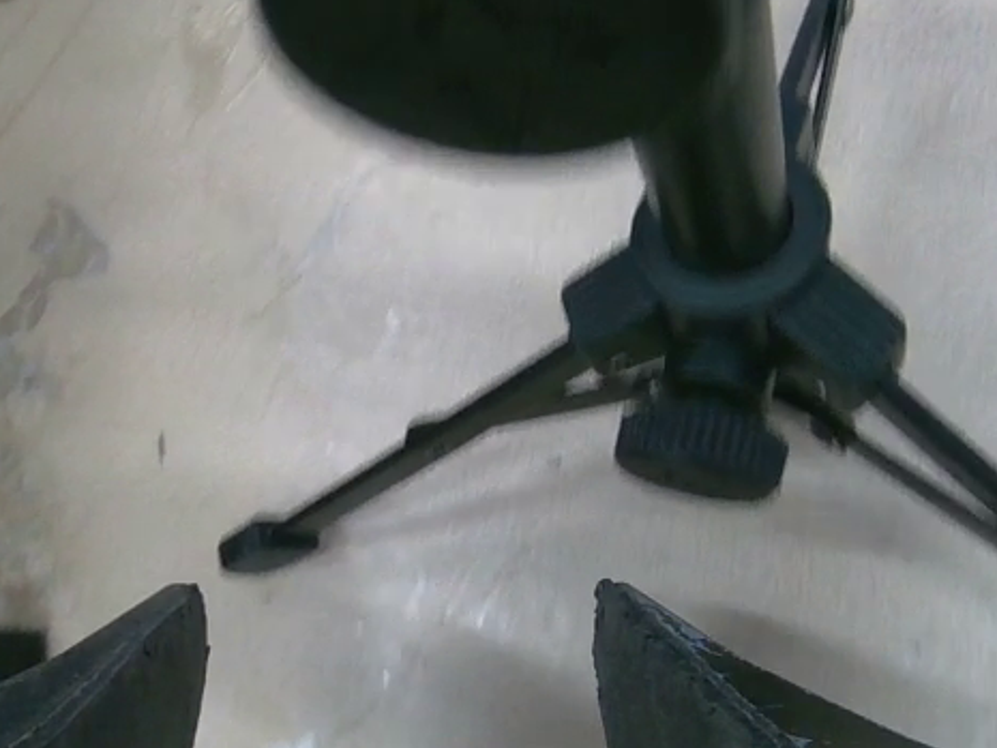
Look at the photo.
**Question:** Measure the gap from the fingertips to the black tripod stand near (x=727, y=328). Reply in plain English.
**Answer:** The gap between the jaw tips and the black tripod stand is about 71 mm.

